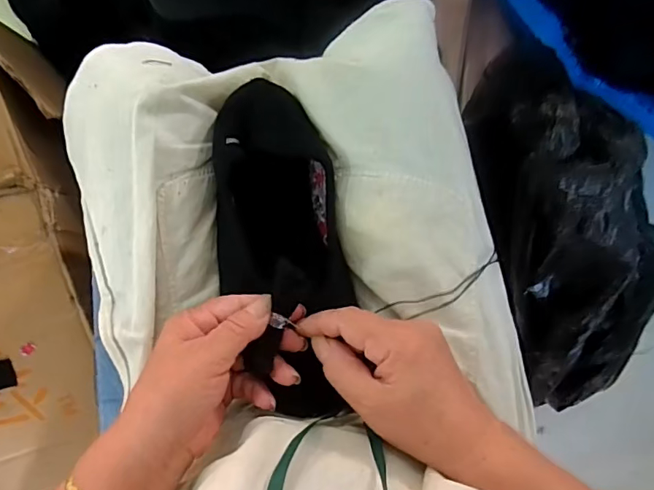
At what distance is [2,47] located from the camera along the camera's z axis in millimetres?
539

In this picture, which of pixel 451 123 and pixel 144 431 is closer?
pixel 144 431

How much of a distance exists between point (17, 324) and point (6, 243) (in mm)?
88

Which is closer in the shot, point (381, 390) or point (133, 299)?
point (381, 390)

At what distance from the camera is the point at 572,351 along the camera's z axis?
633mm

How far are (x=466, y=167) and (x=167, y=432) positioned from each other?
288mm

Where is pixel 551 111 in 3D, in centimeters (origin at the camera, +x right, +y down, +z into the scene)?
(16.3, -9.6, 39.6)

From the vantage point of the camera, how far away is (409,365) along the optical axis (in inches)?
11.42

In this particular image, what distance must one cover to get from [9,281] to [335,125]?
38.8 cm

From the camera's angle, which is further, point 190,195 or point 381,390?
point 190,195

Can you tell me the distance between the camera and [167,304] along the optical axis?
0.366 metres

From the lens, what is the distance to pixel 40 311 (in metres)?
0.517

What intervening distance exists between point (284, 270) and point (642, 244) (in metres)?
0.536

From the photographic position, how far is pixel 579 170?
396mm

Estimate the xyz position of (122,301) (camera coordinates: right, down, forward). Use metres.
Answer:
(-0.158, 0.044, 0.367)

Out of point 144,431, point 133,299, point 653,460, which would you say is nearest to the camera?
point 144,431

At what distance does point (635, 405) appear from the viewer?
3.289 feet

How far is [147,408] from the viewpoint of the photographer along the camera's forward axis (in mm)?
280

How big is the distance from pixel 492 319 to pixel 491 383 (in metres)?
0.049

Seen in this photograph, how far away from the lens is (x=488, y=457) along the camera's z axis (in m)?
0.289

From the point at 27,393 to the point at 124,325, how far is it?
0.827 ft

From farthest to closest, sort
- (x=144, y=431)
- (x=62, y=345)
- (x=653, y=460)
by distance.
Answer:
(x=653, y=460) > (x=62, y=345) > (x=144, y=431)

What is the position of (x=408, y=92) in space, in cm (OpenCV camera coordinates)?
(5.5, -10.6, 37.0)
